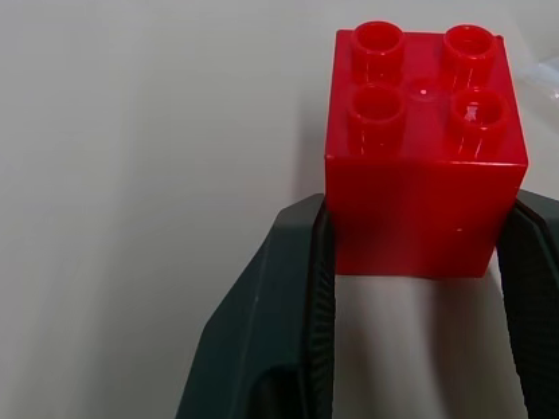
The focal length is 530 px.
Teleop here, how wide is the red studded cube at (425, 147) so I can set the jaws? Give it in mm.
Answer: 30 mm
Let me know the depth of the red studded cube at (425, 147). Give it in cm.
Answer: 7.9 cm
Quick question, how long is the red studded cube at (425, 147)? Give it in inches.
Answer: 1.8 in
